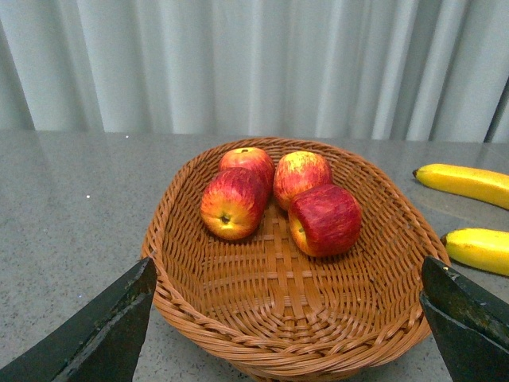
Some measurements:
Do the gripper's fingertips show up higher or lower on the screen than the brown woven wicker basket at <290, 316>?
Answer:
Higher
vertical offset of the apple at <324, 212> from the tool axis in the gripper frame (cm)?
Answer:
Down: 8.6 cm
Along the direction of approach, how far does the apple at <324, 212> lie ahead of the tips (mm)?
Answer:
About 161 mm
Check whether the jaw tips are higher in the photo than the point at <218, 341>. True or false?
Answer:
True
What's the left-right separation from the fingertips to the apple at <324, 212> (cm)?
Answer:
Right: 5.4 cm
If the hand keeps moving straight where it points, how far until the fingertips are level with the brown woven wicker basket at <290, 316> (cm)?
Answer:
About 9.7 cm
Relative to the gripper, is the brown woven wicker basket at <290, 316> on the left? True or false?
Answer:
False
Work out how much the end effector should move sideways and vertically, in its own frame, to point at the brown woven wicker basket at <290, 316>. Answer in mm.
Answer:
Right: 21 mm, then down: 145 mm
